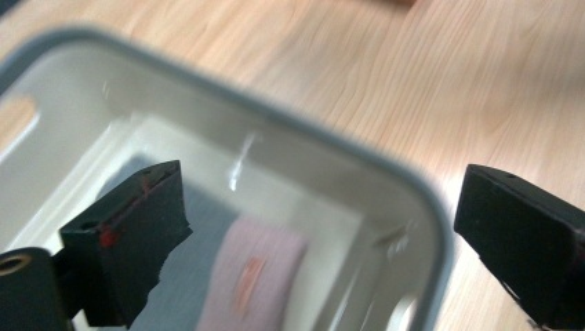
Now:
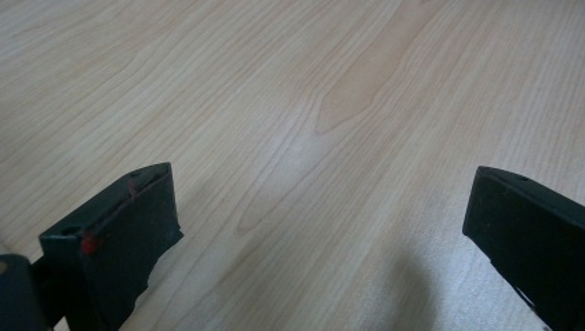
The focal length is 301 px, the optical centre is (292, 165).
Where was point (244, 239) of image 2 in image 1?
hidden
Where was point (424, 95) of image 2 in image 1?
[540, 103]
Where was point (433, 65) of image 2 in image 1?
[541, 82]
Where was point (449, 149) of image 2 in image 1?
[561, 137]
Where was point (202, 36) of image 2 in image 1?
[385, 62]
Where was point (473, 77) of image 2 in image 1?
[566, 90]
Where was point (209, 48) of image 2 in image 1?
[395, 72]
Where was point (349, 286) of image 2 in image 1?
hidden
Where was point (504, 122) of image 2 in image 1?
out of view
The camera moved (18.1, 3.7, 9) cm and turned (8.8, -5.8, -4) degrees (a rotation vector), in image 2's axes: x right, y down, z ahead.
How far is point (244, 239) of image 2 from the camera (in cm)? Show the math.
Same point in image 1: hidden, so can't triangulate
Estimated depth: about 12.3 cm
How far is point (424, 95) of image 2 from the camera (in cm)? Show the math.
Same point in image 1: (540, 103)
Lens distortion: small
Corrected for the turn = (540, 103) rotated by (-8.8, 5.8, 4) degrees = (594, 166)
Parallax in x = 594 - 424 = 170 px
Pixels from centre = 594 - 292 = 302 px
Depth = (focal length * move right - pixels from centre * move ahead) / parallax = (301 * 18.1 - 302 * 9) / 170 = (5448.1 - 2718) / 170 = 2730.1 / 170 = 16.1 cm
